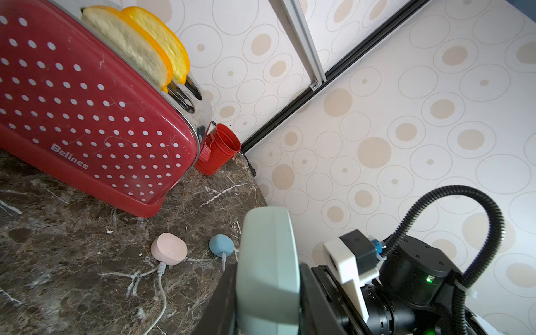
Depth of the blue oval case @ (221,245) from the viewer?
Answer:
41.9 centimeters
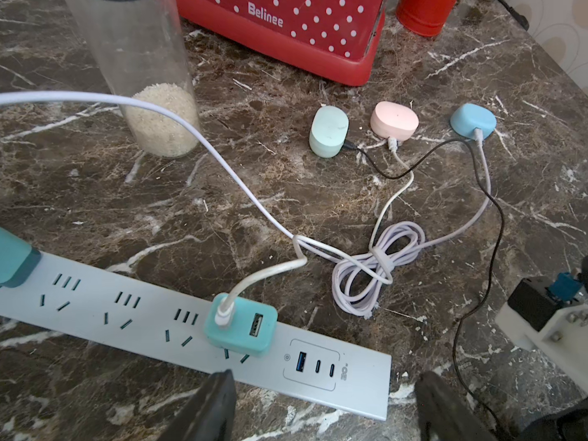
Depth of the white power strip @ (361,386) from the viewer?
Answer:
20.6 centimeters
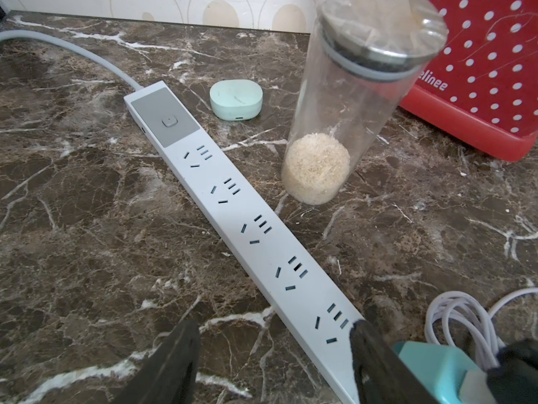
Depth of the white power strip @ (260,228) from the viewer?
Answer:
19.5 centimeters
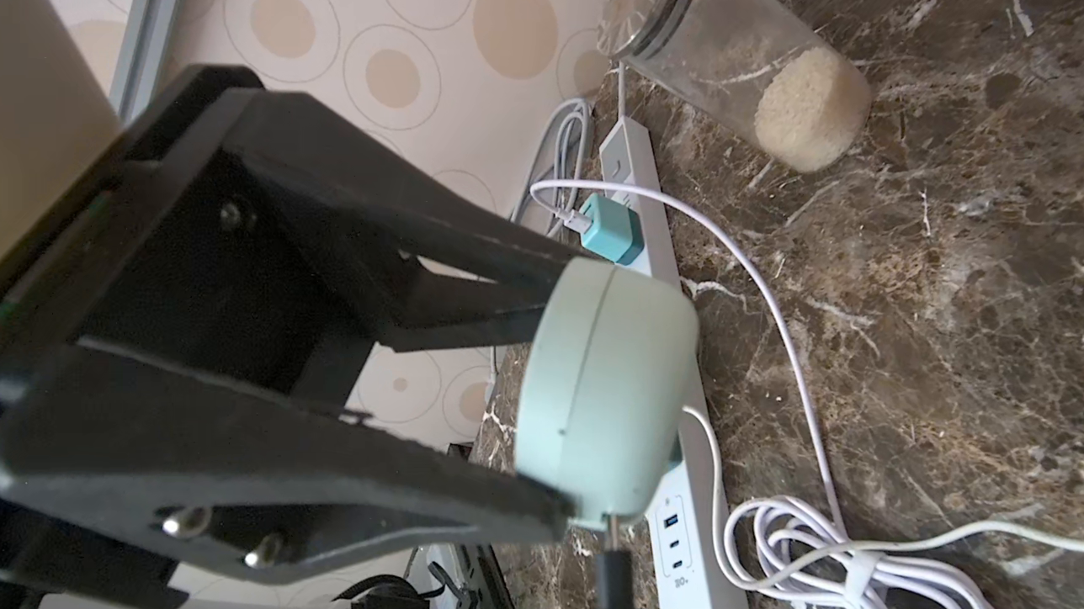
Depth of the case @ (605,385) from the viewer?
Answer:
8.8 centimeters
